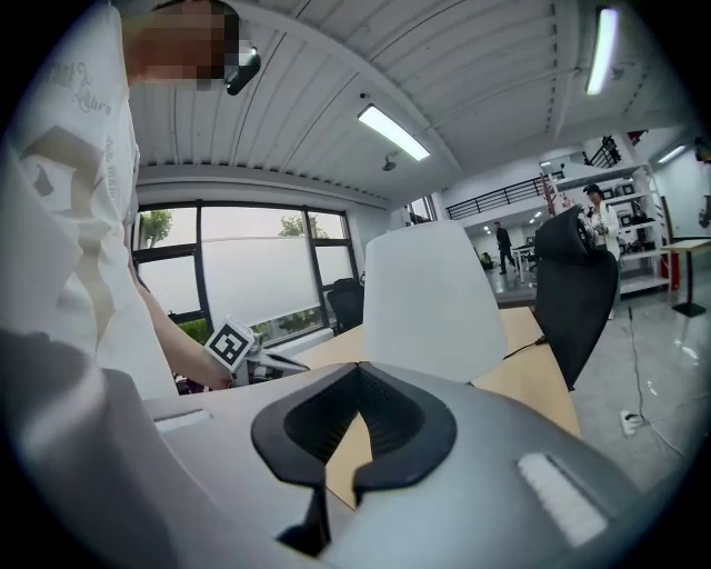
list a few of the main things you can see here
people, chairs, a table, windows, ceiling lights, shelves
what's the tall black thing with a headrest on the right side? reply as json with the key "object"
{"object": "office chair"}
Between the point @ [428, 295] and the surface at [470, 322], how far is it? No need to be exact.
about 5 cm
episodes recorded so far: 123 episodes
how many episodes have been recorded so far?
123 episodes have been recorded so far.
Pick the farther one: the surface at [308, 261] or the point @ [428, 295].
the surface at [308, 261]
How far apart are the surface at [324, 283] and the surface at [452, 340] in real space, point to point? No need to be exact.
about 278 cm
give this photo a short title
fisheye view of a bright workshop office
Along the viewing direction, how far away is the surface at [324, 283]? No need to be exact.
about 285 cm
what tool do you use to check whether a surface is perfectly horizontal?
a spirit level
